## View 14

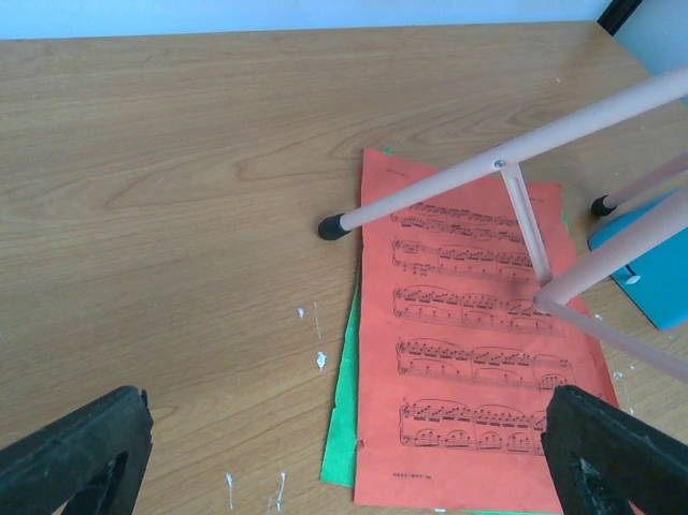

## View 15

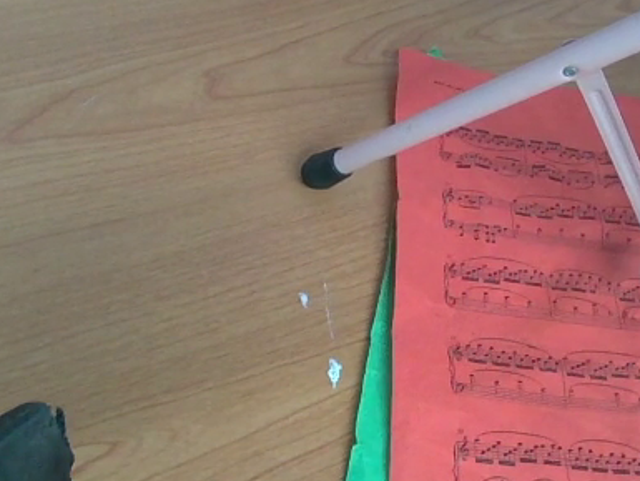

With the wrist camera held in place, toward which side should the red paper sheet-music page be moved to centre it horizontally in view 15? left
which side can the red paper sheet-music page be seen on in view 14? right
